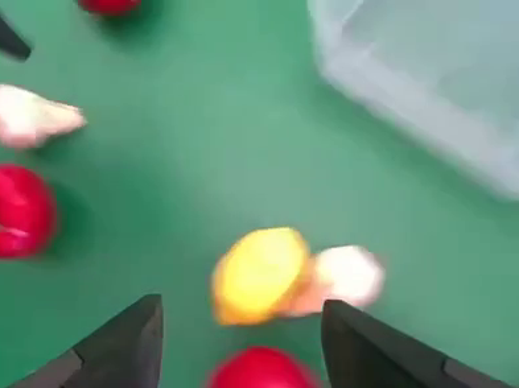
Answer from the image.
Query: If the lemon at (260, 272) were knocked directly away from the white bulb at (349, 276), would it slide toward the left or right edge of the picture?
Result: left
Query: Suppose the planner mirrors the frame horizontally. Which side, right or left, holds the white bulb at (349, 276)?
Result: left
